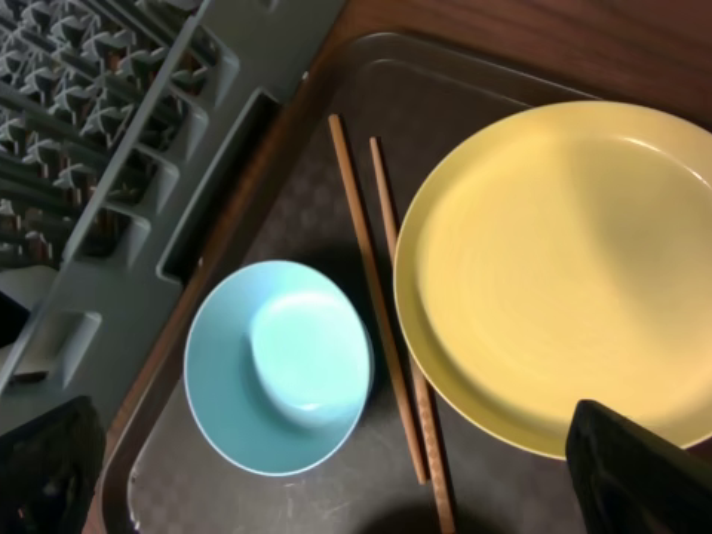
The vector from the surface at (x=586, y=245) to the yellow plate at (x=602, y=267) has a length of 1.5 cm.
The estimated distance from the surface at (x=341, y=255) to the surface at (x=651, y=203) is 17.9 cm.
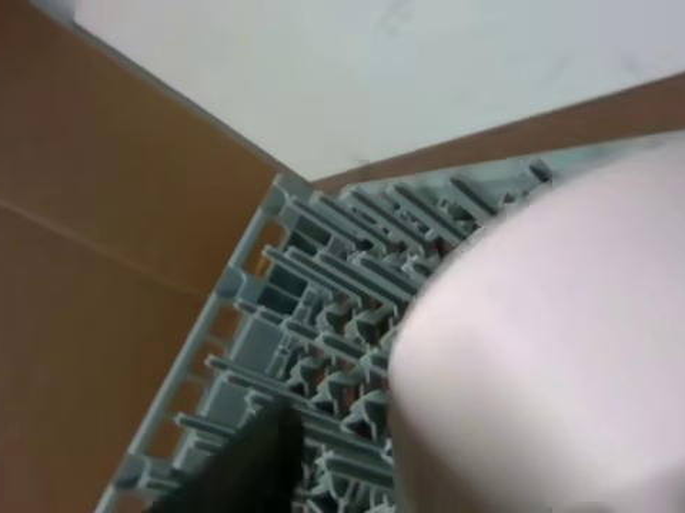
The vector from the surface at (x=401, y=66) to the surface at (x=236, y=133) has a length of 33.4 cm.
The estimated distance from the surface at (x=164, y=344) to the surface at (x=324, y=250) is 27.9 cm.
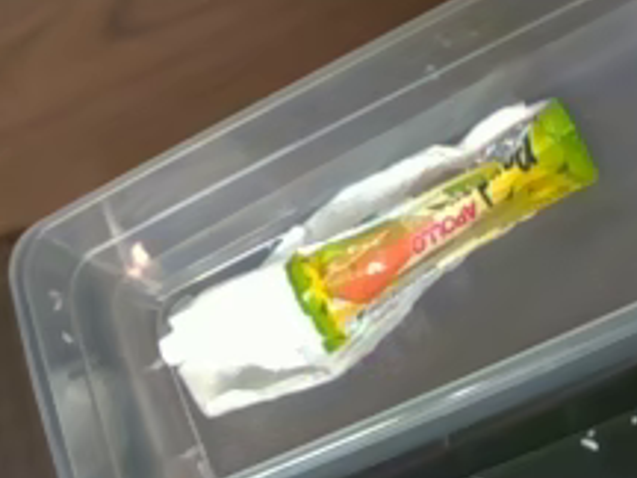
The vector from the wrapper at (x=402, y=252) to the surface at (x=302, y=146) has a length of 6.3 cm.
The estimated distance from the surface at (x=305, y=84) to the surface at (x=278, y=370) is 13.2 cm.
